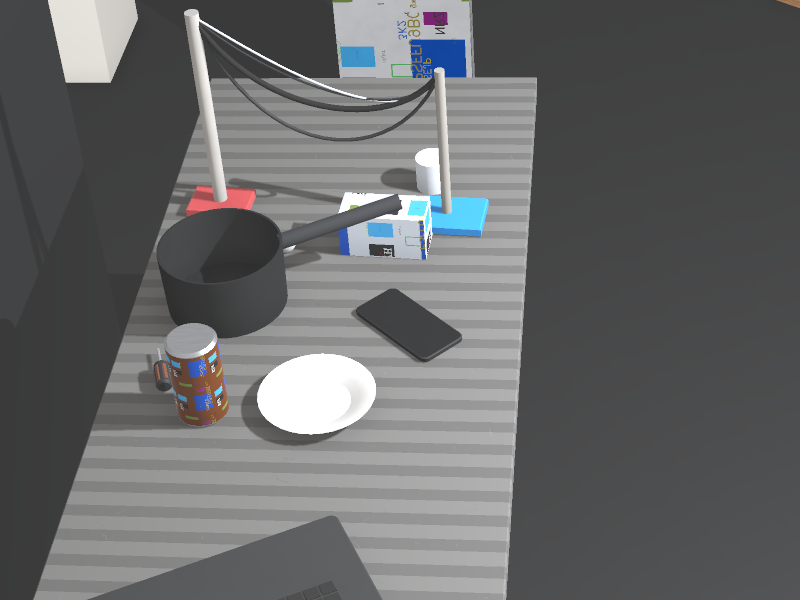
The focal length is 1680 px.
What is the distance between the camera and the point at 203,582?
1903mm

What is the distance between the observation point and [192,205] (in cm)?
247.3

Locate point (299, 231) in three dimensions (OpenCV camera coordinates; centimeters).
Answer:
(-13.5, -9.2, 226.6)

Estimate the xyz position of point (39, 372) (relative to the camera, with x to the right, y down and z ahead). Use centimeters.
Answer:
(-58.0, 11.7, 270.7)

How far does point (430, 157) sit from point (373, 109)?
0.171m

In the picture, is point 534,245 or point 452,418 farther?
point 534,245

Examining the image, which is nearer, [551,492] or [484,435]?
[484,435]

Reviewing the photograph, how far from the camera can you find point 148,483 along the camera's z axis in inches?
80.69

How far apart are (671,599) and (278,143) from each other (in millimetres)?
1043

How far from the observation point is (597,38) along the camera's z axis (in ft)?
14.330

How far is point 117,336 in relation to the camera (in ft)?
10.333

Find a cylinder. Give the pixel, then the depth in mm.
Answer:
(428, 171), 2455 mm

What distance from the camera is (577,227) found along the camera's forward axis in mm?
3741

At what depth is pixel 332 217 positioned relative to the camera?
2269mm

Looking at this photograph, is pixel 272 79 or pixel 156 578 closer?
pixel 156 578

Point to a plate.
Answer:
(316, 393)

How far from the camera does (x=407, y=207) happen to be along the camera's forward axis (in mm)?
2343

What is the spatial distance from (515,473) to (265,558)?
128.7 centimetres

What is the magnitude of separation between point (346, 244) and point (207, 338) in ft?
1.193
